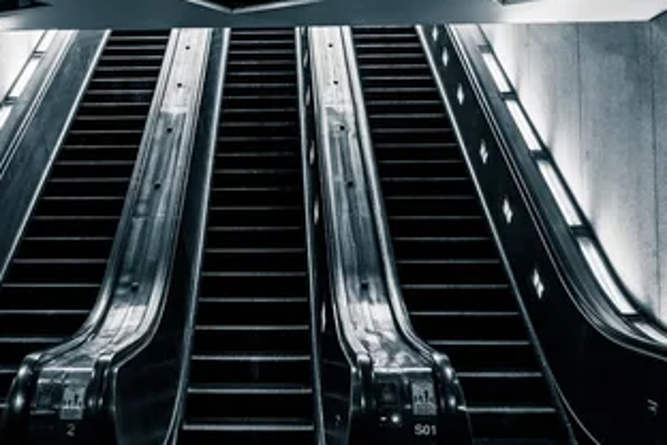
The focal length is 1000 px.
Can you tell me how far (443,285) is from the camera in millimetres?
7963

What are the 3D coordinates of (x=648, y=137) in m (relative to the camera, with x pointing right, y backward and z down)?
(2.05, -6.79, -0.56)

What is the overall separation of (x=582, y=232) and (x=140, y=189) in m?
3.52

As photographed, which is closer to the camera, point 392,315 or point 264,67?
point 392,315

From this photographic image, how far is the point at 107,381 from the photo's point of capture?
511cm

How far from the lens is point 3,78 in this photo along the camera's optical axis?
1009 centimetres

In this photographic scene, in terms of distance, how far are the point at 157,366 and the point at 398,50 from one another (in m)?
7.28

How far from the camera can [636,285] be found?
702 cm

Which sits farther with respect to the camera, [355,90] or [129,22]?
[355,90]

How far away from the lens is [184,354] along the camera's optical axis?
7126 millimetres

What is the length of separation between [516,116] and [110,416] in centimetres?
547

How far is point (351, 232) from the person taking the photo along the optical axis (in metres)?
7.42

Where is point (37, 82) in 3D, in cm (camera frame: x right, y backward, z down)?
(-315, -1031, -149)

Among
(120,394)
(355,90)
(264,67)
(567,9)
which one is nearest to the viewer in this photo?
(120,394)

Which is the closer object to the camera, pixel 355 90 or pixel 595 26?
pixel 595 26

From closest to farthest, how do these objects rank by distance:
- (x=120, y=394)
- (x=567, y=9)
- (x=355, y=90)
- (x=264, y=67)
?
(x=120, y=394)
(x=567, y=9)
(x=355, y=90)
(x=264, y=67)

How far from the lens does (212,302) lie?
7.79 meters

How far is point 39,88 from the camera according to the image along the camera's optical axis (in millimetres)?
10091

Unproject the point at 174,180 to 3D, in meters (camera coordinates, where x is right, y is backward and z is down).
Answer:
(-1.35, -8.34, -0.35)

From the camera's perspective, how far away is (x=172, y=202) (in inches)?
316

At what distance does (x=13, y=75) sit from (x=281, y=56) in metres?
3.46

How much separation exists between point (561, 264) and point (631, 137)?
99cm

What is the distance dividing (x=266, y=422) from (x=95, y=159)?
13.5 ft
